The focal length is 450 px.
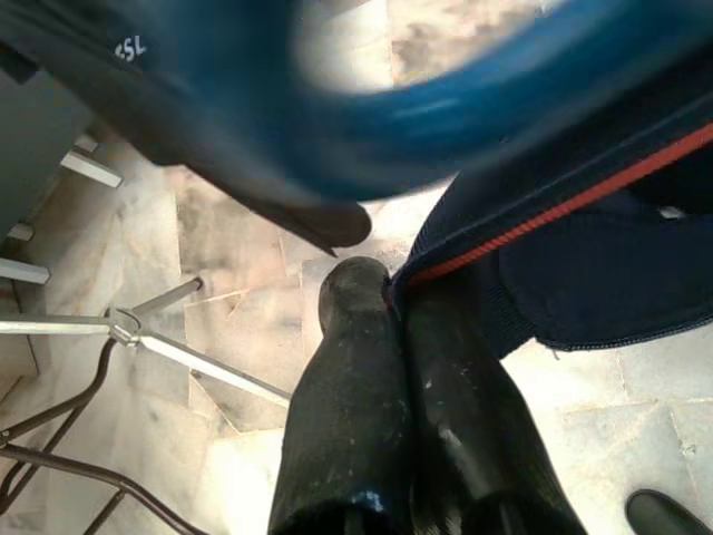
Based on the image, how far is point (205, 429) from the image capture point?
36.26 inches

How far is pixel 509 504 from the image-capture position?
73 millimetres

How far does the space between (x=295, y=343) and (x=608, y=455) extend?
21.30 inches

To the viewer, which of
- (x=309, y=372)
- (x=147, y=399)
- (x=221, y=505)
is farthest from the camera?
(x=147, y=399)

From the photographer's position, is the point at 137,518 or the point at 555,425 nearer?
the point at 555,425

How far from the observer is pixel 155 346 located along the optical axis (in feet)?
2.423

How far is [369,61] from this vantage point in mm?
968

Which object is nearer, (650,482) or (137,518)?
(650,482)

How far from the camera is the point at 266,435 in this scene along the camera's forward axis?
0.849 metres

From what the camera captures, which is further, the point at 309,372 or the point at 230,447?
the point at 230,447

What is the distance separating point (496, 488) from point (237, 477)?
0.898m

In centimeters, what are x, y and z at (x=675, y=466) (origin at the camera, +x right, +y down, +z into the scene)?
(40.4, 24.7, 56.1)

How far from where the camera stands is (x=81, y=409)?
2.915 feet

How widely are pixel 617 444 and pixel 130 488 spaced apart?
0.821m

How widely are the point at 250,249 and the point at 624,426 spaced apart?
0.750m

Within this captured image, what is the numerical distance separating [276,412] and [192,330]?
298 millimetres

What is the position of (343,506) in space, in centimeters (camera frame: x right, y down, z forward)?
(-0.2, 3.8, 7.2)

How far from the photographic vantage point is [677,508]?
0.538 m

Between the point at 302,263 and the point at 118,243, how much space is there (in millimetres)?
627

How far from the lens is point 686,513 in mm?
537

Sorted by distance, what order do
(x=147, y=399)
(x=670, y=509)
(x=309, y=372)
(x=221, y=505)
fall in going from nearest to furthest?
(x=309, y=372), (x=670, y=509), (x=221, y=505), (x=147, y=399)

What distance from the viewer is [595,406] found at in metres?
0.619

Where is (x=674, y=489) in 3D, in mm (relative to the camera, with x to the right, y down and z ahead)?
(398, 273, 556)
